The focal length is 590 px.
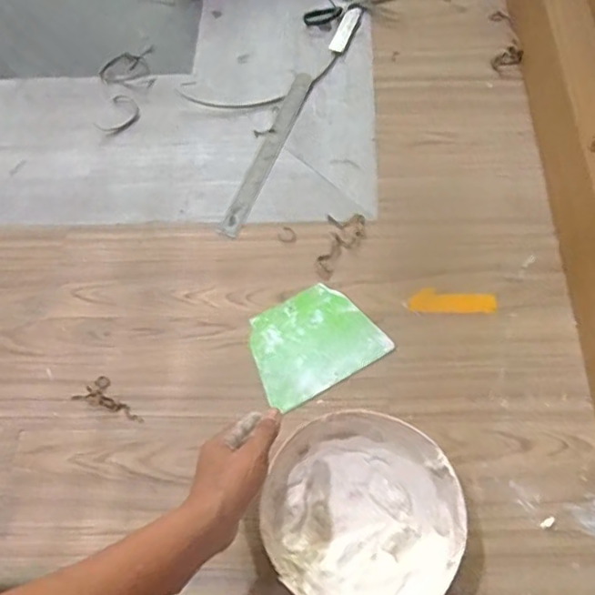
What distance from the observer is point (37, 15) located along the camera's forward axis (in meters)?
1.050

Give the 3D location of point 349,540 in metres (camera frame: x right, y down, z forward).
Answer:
(0.056, 0.261, 0.630)

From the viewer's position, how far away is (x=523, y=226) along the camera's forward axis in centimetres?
80.6

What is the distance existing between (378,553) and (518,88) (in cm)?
71.5

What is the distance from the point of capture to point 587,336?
0.708 m

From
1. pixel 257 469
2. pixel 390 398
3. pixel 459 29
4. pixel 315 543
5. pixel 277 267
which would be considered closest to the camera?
pixel 257 469

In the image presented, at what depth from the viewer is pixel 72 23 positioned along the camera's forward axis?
108.0cm

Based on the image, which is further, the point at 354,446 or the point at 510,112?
the point at 510,112

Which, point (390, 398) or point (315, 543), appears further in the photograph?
point (390, 398)

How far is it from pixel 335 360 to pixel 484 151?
0.402 m

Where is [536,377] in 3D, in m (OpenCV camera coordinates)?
(0.288, 0.096, 0.710)

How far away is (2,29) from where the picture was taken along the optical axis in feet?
3.329

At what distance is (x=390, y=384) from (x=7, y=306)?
0.516 m

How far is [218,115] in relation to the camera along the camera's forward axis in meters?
0.929

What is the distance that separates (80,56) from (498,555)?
1.054 m

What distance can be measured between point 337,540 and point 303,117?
0.609m

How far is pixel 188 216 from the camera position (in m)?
0.844

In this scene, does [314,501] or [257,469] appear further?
[314,501]

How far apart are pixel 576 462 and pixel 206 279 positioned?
1.646 feet

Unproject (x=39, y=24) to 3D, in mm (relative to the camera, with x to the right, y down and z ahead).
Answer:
(-460, -487, 1048)

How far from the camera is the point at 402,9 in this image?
39.91 inches

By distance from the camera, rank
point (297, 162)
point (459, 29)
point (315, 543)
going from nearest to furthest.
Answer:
point (315, 543) < point (297, 162) < point (459, 29)

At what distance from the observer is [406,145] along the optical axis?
2.884ft
